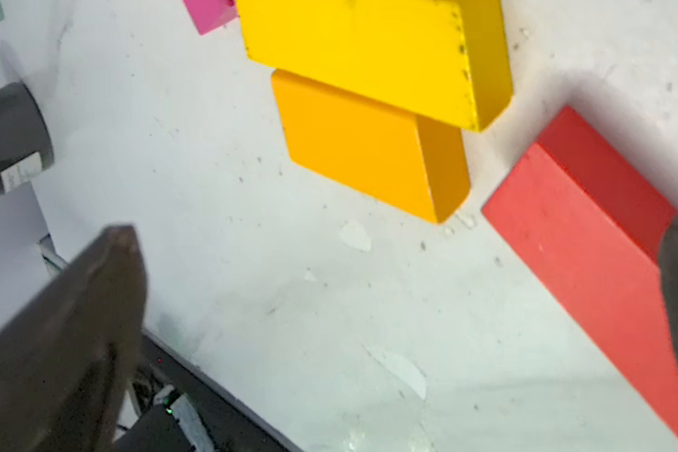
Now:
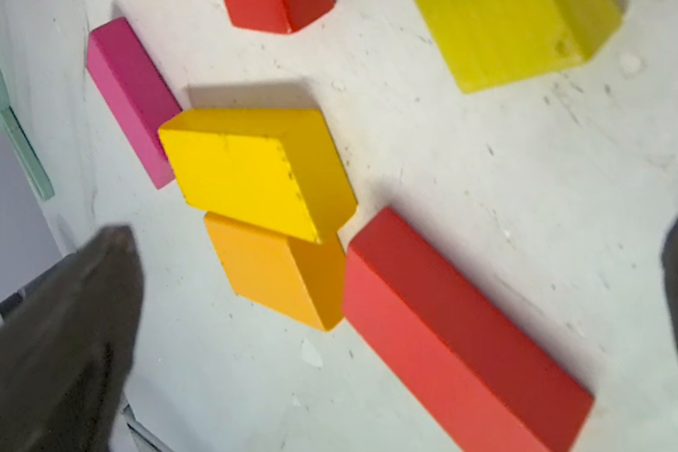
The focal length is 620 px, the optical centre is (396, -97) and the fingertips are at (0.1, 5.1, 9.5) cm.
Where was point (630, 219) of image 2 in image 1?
out of view
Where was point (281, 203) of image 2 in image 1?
[431, 78]
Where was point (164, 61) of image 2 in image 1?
out of view
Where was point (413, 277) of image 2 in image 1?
[610, 189]
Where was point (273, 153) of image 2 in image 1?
[442, 19]
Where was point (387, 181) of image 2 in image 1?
[578, 76]
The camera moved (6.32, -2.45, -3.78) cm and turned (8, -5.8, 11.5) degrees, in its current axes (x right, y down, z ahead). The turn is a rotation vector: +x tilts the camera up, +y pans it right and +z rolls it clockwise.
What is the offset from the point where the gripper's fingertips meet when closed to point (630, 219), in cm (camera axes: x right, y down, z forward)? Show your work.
Match in image 1: out of view, so can't triangulate
Depth ≈ 11.2 cm
Right of the camera ≈ 4.2 cm
Down from the camera ≈ 5.3 cm
From the fingertips = (right, down, depth) - fingertips = (4.2, 5.3, 11.2) - (0.1, 5.1, 9.5) = (4.1, 0.2, 1.7) cm
Would closing now pinch that exact spot? maybe
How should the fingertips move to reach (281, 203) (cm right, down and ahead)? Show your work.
Match in image 1: (431, 78)
Lens distortion: small
With the camera's turn undone = (431, 78) rotated by (-8, 5.8, -11.5) degrees = (543, 161)
Disparity in x = 543 - 281 = 262 px
Pixels from centre = 543 - 396 = 147 px
Depth = (focal length * move right - pixels from centre * move ahead) / disparity = (620 * 6.32 - 147 * (-3.78)) / 262 = (3918.4 - (-555.66)) / 262 = 4474.06 / 262 = 17.1 cm
Right of the camera ≈ -3.2 cm
Down from the camera ≈ 7.7 cm
From the fingertips = (right, down, depth) - fingertips = (-3.2, 7.7, 17.1) - (0.1, 5.1, 9.5) = (-3.3, 2.6, 7.6) cm
Would closing now pinch that exact spot? no
